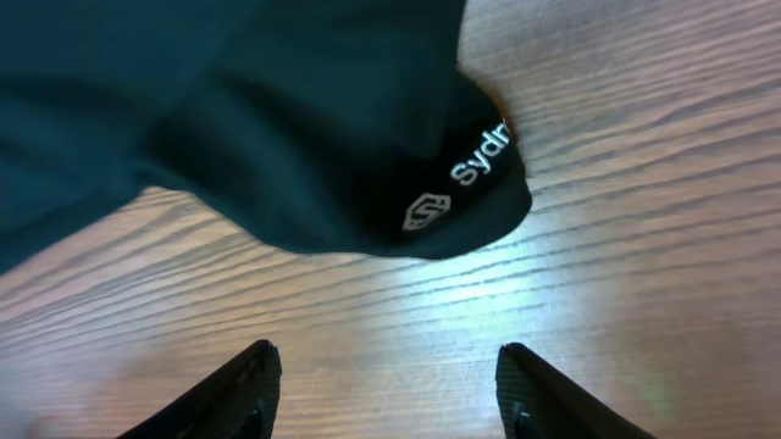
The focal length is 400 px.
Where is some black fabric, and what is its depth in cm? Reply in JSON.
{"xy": [288, 107], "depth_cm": 16.0}
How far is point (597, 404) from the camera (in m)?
0.063
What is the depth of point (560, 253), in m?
0.177
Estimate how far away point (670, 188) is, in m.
0.156
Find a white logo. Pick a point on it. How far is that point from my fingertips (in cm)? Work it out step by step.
Where the fingertips would meet: pixel (385, 363), depth ≈ 9.5 cm
White logo: pixel (430, 206), depth ≈ 14.7 cm
Ahead = object depth - fingertip depth = 14.7 - 9.5 = 5.2 cm
Right of the fingertips ≈ 1.6 cm
Down from the fingertips ≈ -3.9 cm
Total distance = √(ahead² + right² + down²) = √(5.2² + 1.6² + (-3.9)²) = 6.7 cm
